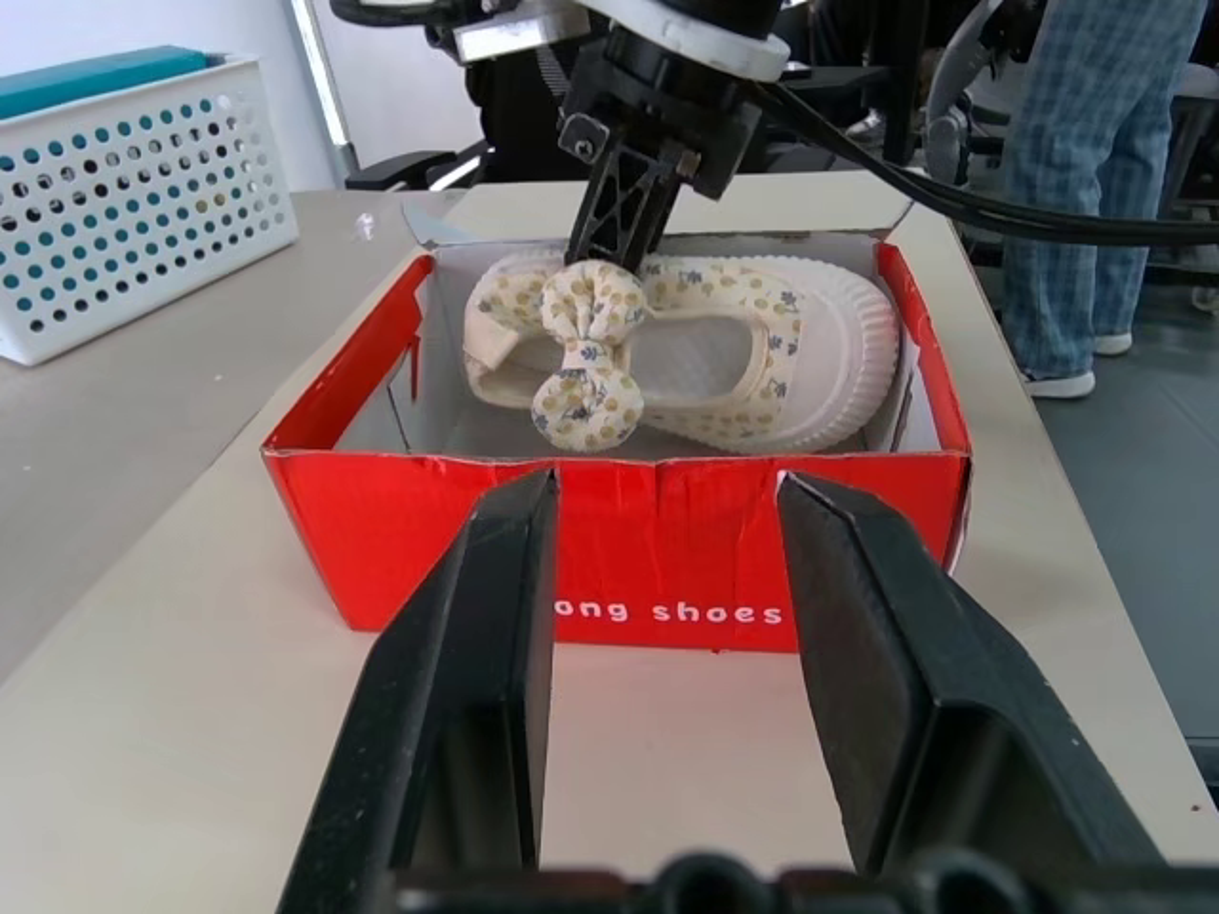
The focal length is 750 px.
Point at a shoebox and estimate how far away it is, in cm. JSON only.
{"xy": [383, 522], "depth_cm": 22.5}
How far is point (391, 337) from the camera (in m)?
0.281
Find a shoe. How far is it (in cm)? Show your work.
Pixel: (734, 391)
Opposite edges: (465, 349), (895, 359)
Size in pixels = √((895 − 465)² + (359 − 349)²) = 430 px
Physical size ≈ 15.4 cm
Depth = focal length × physical size / size in pixels = 750 × 15.4 / 430 = 26.9 cm
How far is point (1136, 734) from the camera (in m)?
0.207
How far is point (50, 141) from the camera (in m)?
0.458
